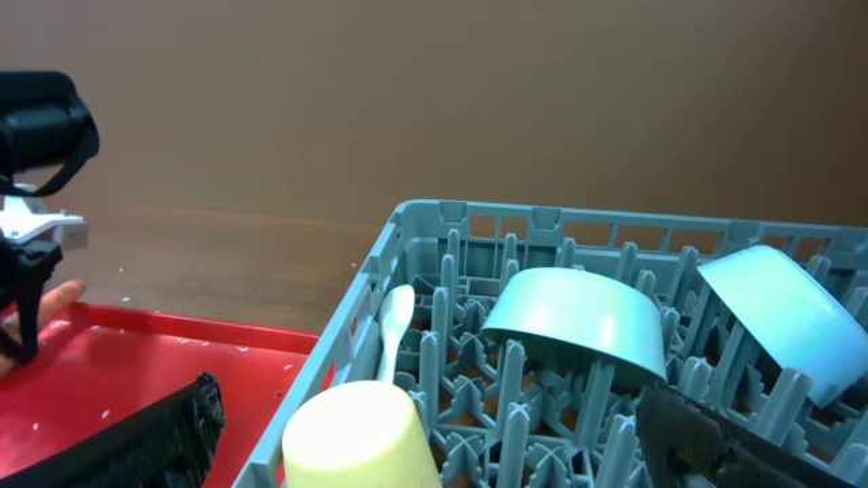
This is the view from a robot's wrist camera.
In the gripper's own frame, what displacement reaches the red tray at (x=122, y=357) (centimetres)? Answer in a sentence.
Move 26.8 centimeters to the left, 17.6 centimeters down and 22.8 centimeters forward.
